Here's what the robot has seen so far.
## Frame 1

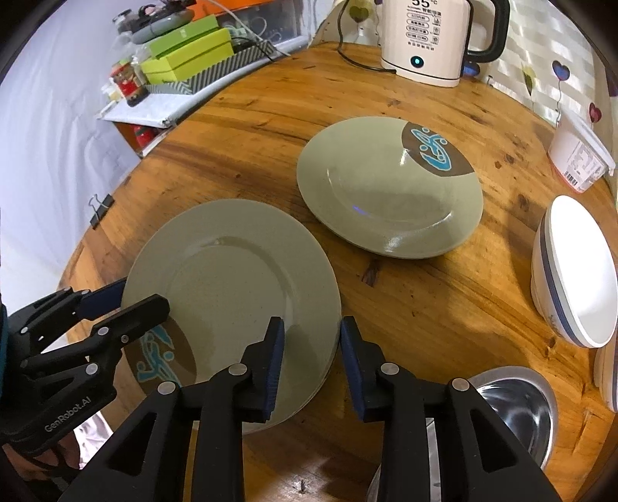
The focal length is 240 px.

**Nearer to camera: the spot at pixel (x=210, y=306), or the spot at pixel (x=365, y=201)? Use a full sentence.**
In the comparison between the spot at pixel (x=210, y=306) and the spot at pixel (x=365, y=201), the closer to the camera is the spot at pixel (x=210, y=306).

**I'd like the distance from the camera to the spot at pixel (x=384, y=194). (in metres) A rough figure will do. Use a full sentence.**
In this image, the depth of the spot at pixel (x=384, y=194) is roughly 0.17 m.

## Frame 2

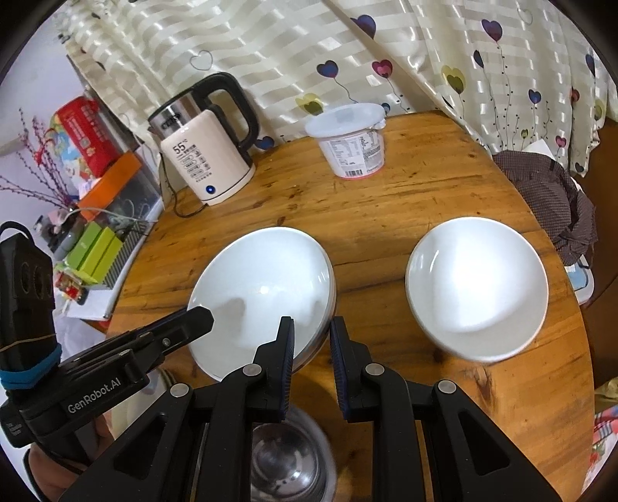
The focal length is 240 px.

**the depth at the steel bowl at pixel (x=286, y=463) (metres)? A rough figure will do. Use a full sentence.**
The distance between the camera and the steel bowl at pixel (x=286, y=463) comes out to 0.15 m.

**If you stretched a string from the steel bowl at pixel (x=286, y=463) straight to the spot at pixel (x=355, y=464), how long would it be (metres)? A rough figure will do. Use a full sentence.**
The distance separating the steel bowl at pixel (x=286, y=463) and the spot at pixel (x=355, y=464) is roughly 0.06 m.

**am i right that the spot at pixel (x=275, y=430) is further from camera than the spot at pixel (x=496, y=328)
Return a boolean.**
true

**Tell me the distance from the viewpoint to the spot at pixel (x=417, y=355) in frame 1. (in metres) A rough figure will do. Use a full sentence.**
Looking through the camera, the spot at pixel (x=417, y=355) in frame 1 is about 0.13 m away.

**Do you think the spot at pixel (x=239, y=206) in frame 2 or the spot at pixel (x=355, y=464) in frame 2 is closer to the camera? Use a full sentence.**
Of the spot at pixel (x=355, y=464) in frame 2 and the spot at pixel (x=239, y=206) in frame 2, the one nearer the lens is the spot at pixel (x=355, y=464) in frame 2.

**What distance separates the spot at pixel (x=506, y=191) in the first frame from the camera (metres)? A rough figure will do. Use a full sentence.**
The spot at pixel (x=506, y=191) in the first frame is at a depth of 0.17 m.

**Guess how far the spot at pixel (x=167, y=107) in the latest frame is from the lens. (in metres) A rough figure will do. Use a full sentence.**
The photo places the spot at pixel (x=167, y=107) in the latest frame at a depth of 0.30 m.

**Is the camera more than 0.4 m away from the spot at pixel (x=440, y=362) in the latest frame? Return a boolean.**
false

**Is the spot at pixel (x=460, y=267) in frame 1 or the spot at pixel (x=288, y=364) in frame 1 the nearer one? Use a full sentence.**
Between the spot at pixel (x=460, y=267) in frame 1 and the spot at pixel (x=288, y=364) in frame 1, the one closer to the camera is the spot at pixel (x=288, y=364) in frame 1.

